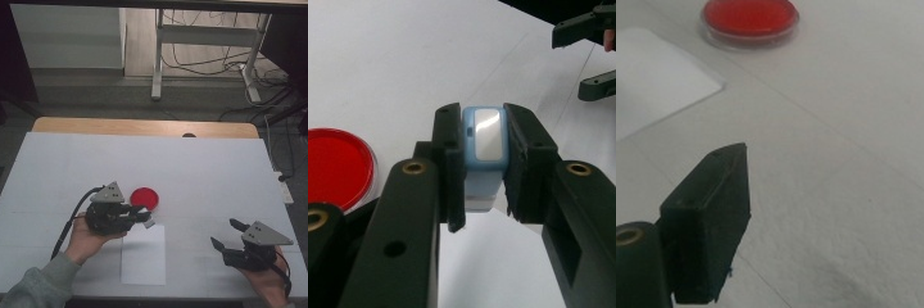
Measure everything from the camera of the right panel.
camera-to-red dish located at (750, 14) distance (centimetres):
27.5
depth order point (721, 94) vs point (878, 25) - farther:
point (878, 25)
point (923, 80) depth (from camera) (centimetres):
23.5
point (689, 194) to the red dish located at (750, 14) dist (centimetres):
23.5
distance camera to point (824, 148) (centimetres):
19.2
